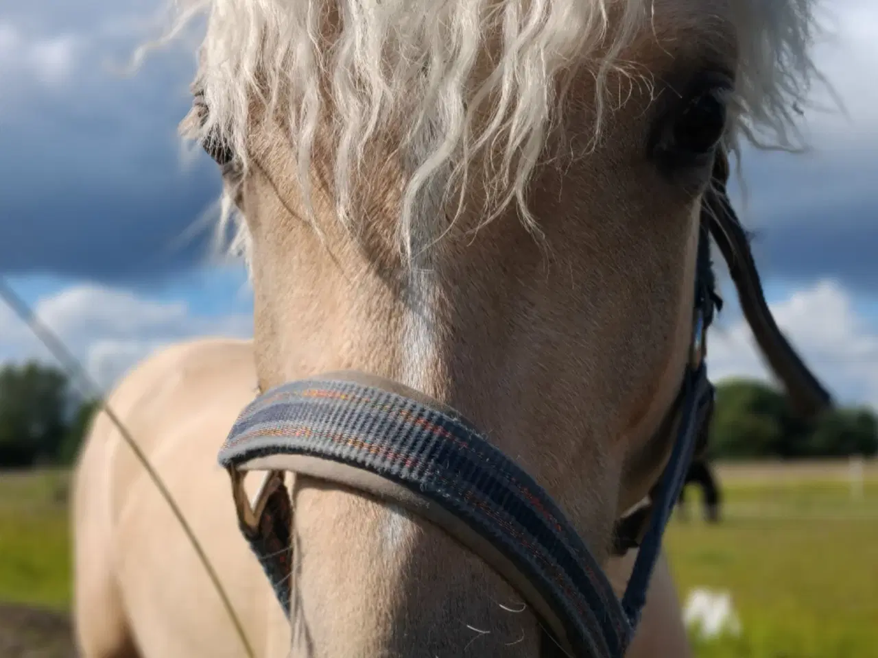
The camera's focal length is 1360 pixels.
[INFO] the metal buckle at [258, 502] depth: 82 centimeters
